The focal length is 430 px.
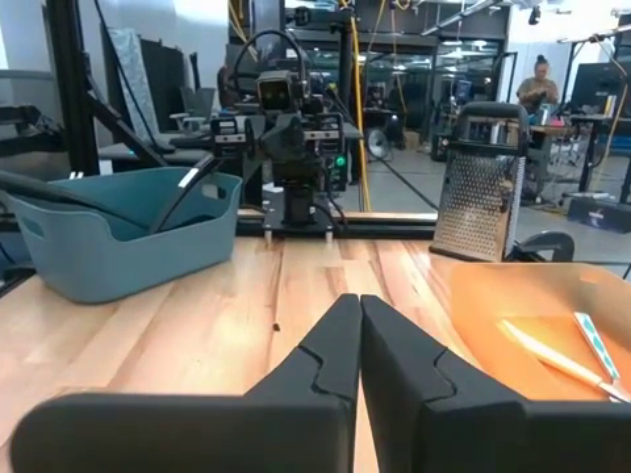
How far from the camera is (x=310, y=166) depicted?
0.720 m

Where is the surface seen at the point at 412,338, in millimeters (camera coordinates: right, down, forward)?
(18, 19, 78)

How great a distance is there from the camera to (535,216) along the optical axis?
418.9 centimetres

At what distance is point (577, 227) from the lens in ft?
12.853

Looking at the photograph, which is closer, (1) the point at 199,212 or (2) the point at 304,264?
(2) the point at 304,264

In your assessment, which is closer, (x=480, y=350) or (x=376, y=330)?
(x=376, y=330)

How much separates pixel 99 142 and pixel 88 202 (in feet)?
0.913

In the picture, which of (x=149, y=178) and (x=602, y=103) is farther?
(x=602, y=103)

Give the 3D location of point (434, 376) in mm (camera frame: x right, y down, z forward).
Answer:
(18, 21, 64)

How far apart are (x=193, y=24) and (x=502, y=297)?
584.4cm

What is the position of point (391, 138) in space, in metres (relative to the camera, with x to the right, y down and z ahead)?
(1.158, -1.496, 6.508)

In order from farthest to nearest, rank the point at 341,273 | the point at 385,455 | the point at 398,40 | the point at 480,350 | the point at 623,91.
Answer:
the point at 398,40, the point at 623,91, the point at 341,273, the point at 480,350, the point at 385,455

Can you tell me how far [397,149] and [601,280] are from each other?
6.336 meters

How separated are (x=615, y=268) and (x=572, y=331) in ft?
10.282

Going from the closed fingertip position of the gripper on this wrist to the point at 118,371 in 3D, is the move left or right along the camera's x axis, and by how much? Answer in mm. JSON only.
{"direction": "left", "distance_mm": 193}

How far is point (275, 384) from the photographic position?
0.203 ft

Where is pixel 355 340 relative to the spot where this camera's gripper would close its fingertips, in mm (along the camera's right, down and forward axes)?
(-5, 0, -32)

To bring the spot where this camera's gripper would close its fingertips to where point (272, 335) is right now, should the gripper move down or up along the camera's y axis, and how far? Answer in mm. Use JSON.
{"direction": "down", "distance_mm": 87}

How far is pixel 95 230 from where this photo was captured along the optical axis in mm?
467

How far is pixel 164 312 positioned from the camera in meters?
0.500

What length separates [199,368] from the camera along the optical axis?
39.9 centimetres

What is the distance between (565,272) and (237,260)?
0.449m

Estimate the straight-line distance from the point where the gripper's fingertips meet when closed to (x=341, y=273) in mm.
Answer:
514

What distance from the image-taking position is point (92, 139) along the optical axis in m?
0.708

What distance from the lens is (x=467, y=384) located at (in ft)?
0.204

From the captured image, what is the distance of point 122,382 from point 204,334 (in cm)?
9.8

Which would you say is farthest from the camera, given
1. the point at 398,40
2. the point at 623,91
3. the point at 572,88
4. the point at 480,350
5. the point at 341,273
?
the point at 398,40
